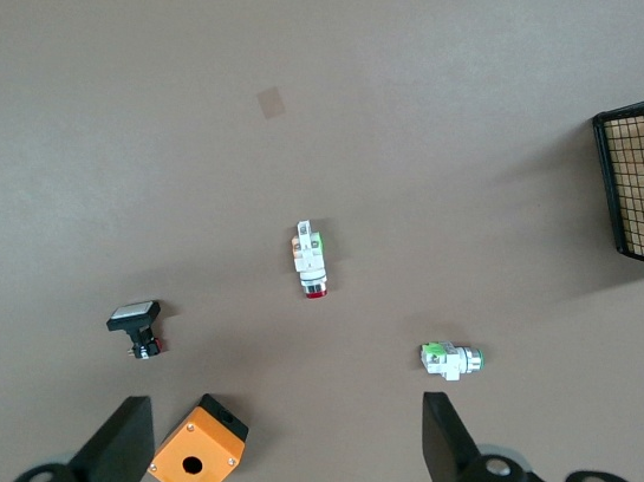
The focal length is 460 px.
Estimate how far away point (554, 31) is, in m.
0.476
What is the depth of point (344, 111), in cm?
49.2
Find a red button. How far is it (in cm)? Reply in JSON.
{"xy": [312, 273], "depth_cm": 48.5}
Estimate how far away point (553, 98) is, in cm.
48.7
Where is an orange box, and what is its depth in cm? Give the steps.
Pixel: (197, 453)
Edge pixels: (174, 429), (228, 475)
Apparent span = √((228 - 174)² + (475 - 429)²) = 71 px
True span ≈ 7.7 cm
Distance from the camera = focal length × true span / apparent span = 460 × 7.7 / 71 = 49.9 cm
